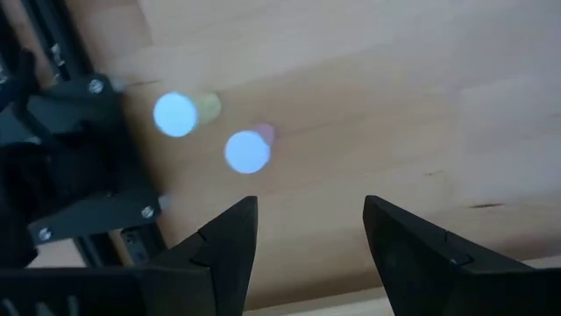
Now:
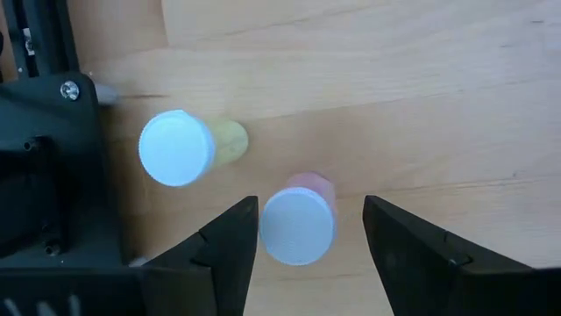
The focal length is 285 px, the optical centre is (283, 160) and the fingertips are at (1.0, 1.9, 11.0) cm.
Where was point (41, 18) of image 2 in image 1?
[64, 37]
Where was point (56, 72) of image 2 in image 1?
[81, 74]
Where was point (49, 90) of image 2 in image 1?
[80, 88]
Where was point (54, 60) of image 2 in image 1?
[77, 65]
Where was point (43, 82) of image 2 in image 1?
[75, 83]
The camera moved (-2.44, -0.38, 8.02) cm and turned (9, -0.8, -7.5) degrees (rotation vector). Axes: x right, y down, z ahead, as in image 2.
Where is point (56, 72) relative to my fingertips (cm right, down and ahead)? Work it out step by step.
Match in image 1: (81, 74)
Lens distortion: small
Without the rotation = (81, 74) rotated by (-9, 0.8, 7.5) degrees = (104, 98)
Shift in x = 104 - 56 = 48 px
Pixels from centre = 104 - 283 = -179 px
Depth = (focal length * move right - pixels from centre * move ahead) / shift = (285 * (-2.44) - (-179) * 8.02) / 48 = (-695.4 - (-1435.58)) / 48 = 740.18 / 48 = 15.4 cm
Right of the camera ~ -12.4 cm
Down from the camera ~ -4.9 cm
Offset = (right, down, depth) - fingertips = (-12.4, -4.9, 15.4) - (1.0, 1.9, 11.0) = (-13.4, -6.8, 4.4) cm
Is that point where the fingertips would close? no
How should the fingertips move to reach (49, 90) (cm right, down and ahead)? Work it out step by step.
Match in image 1: (80, 88)
Lens distortion: small
Without the rotation = (80, 88) rotated by (-9, 0.8, 7.5) degrees = (100, 110)
Shift in x = 100 - 49 = 51 px
Pixels from centre = 100 - 283 = -183 px
Depth = (focal length * move right - pixels from centre * move ahead) / shift = (285 * (-2.44) - (-183) * 8.02) / 51 = (-695.4 - (-1467.66)) / 51 = 772.26 / 51 = 15.1 cm
Right of the camera ~ -12.6 cm
Down from the camera ~ -3.8 cm
Offset = (right, down, depth) - fingertips = (-12.6, -3.8, 15.1) - (1.0, 1.9, 11.0) = (-13.6, -5.7, 4.1) cm
Is that point where the fingertips would close? no
